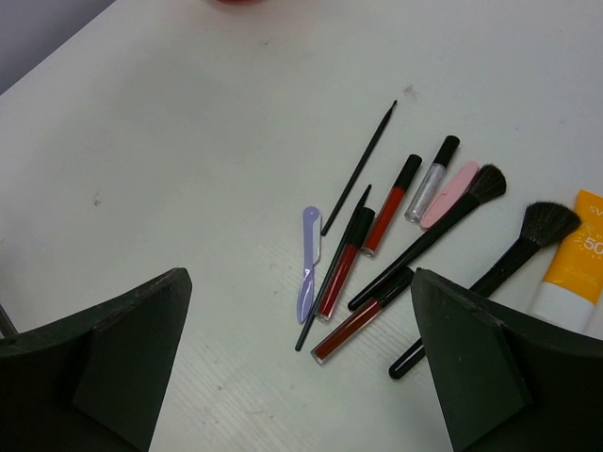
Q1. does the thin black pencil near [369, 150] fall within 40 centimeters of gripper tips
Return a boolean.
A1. True

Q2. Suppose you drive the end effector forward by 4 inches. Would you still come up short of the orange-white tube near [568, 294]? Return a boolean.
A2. False

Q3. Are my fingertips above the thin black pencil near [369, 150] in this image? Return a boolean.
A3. False.

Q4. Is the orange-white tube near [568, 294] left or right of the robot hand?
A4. That's right.

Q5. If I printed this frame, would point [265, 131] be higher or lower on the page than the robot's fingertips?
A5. Point [265, 131] is higher in the frame.

